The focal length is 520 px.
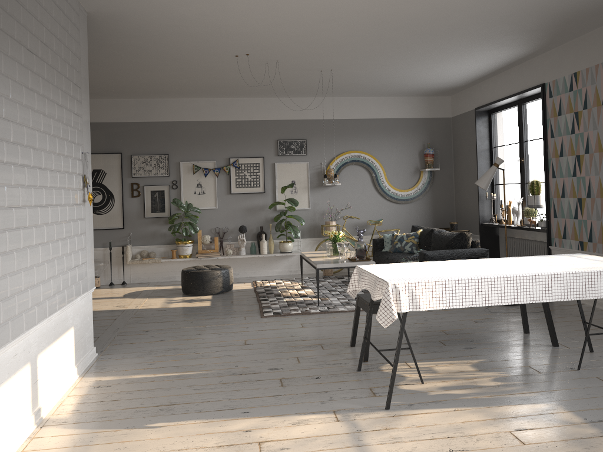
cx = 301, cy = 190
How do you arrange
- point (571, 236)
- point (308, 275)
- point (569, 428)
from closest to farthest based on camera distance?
point (569, 428), point (571, 236), point (308, 275)

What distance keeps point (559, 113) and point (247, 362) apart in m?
4.67

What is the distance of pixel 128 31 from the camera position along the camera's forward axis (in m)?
5.12

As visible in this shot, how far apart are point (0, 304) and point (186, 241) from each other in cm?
559

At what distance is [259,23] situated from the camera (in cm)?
503

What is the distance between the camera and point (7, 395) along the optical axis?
2.78 m

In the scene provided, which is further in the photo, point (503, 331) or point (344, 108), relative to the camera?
point (344, 108)

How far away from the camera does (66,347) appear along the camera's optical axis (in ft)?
12.4

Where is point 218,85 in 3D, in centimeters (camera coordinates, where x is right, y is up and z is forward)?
(-123, 155, 772)

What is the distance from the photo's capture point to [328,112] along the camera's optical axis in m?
8.94

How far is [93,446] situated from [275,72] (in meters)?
5.18

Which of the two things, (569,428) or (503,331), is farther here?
(503,331)

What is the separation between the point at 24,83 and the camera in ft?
10.1

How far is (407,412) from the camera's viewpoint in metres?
3.13

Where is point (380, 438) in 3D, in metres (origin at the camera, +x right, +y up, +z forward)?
(0.43, -1.34, 2.82)

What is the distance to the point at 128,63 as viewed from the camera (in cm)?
630

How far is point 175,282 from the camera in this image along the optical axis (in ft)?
27.6

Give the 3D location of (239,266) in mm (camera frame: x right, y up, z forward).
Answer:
(-1036, -1276, 8690)

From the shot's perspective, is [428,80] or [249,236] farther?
[249,236]

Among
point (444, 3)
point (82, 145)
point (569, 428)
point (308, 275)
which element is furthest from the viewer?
point (308, 275)

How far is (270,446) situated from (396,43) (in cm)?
447

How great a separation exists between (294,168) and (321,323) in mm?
3868

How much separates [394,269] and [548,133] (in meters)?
3.90
